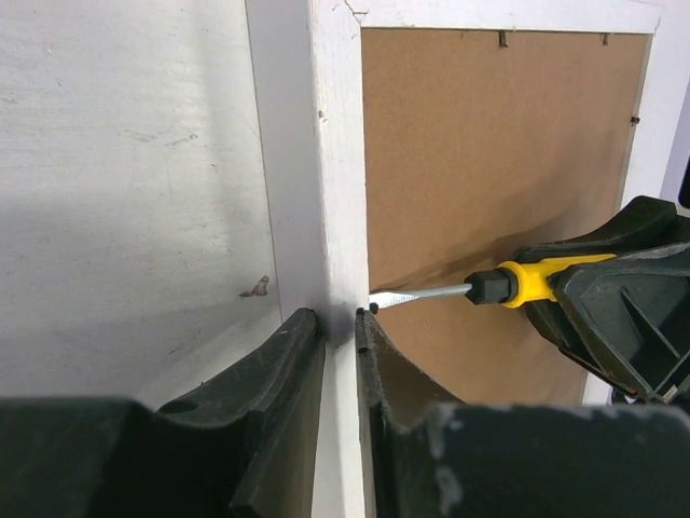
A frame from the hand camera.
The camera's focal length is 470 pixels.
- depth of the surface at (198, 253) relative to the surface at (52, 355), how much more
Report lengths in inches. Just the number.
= 0.9
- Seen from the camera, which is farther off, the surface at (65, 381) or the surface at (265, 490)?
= surface at (65, 381)
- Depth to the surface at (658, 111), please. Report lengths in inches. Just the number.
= 19.2
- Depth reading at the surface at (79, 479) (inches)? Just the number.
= 1.2
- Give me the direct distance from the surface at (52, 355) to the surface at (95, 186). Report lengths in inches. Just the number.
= 1.6
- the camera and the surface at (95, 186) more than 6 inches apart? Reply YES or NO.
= NO
